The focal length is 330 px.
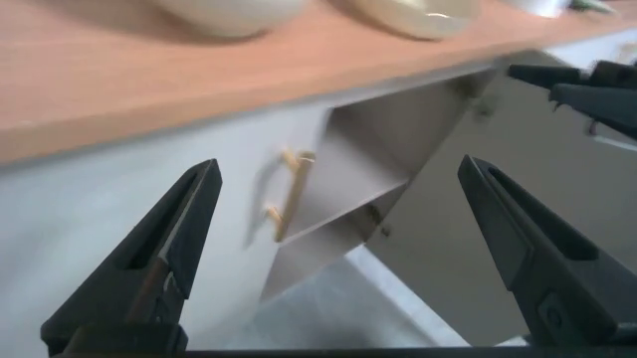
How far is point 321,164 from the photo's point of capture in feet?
2.243

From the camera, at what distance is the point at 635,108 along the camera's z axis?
235 mm

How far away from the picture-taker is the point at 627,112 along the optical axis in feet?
0.780

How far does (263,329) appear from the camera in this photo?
0.828m

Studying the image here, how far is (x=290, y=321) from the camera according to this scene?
86.4 centimetres

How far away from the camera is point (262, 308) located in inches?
33.63

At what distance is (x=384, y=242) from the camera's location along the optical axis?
35.63 inches

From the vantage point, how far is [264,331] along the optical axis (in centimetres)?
82.6

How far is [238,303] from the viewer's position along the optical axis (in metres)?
0.661
